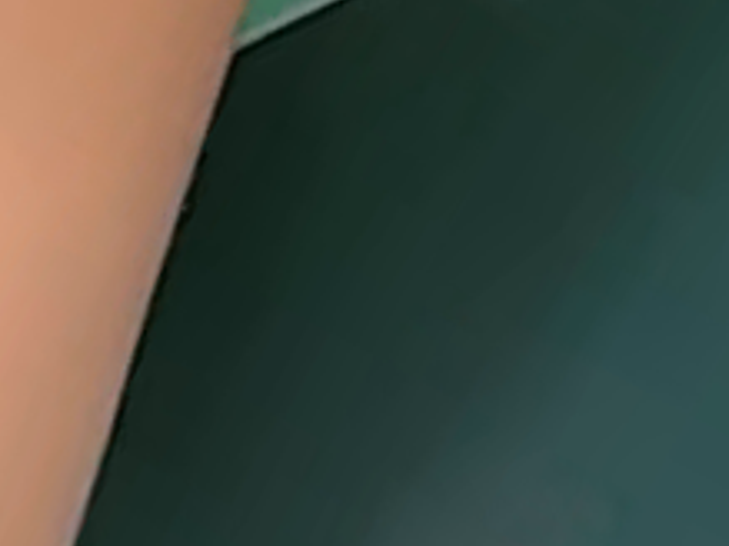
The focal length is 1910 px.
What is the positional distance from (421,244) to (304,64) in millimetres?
36

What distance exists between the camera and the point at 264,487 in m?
0.286

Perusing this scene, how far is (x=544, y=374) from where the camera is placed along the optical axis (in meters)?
0.292

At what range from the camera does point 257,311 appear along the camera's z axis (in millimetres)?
294

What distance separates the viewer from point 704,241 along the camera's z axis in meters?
0.302

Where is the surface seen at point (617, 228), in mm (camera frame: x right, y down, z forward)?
(40, -7, 303)

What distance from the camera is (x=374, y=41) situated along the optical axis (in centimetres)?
31.2

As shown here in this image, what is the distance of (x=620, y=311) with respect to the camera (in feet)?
0.975

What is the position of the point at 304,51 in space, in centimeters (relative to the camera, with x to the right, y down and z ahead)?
(-1.0, -3.6, 31.1)

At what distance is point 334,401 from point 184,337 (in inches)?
0.97

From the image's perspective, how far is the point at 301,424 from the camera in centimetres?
28.9

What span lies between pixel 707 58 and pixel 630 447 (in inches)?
2.75

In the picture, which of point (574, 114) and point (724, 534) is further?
point (574, 114)

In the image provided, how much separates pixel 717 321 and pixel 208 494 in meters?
0.083

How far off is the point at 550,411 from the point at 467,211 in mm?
35

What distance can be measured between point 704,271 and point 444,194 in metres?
0.043

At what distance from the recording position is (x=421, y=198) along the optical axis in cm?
30.2

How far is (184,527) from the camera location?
284 millimetres

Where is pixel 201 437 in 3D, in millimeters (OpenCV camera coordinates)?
(-24, 25, 288)
